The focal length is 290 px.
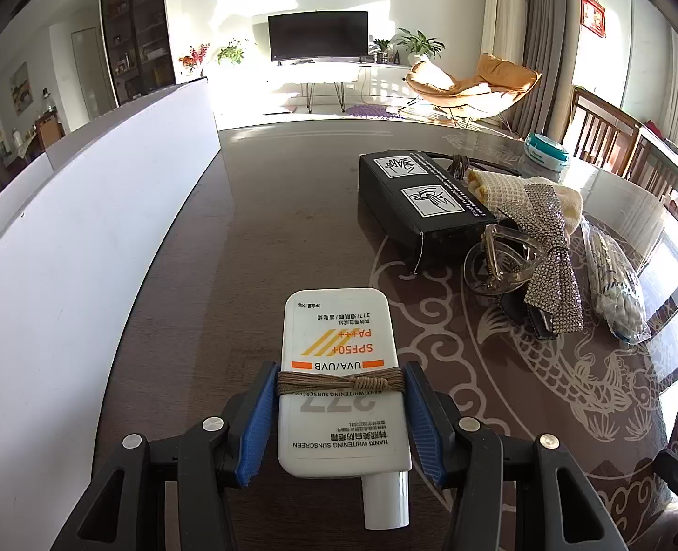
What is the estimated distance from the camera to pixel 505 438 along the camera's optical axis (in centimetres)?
6.5

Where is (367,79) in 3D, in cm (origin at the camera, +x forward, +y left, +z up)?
(204.5, -24.5, 168.9)

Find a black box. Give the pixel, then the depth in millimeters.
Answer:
[415, 197], 163 millimeters

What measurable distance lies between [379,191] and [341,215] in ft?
0.122

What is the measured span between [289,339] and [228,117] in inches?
106.67

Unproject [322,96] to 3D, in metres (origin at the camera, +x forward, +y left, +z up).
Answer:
(2.122, 0.138, 1.547)

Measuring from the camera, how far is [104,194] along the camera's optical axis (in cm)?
11.8

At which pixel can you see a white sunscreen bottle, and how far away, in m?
[340, 346], 0.112 m

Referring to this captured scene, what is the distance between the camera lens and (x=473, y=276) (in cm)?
15.9

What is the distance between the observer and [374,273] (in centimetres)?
16.8

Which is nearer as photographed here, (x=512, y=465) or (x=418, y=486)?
(x=512, y=465)

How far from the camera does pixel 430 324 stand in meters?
0.144

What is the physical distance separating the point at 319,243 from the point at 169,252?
0.112 m

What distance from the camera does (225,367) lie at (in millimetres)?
127

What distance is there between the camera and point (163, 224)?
192 millimetres

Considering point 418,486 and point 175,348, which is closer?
point 418,486

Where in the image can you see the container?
[66, 262]

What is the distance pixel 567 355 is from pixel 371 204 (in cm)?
16.8

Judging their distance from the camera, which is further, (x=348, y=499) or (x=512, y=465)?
(x=348, y=499)

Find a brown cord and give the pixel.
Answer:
(340, 380)

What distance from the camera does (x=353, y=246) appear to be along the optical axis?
185 millimetres
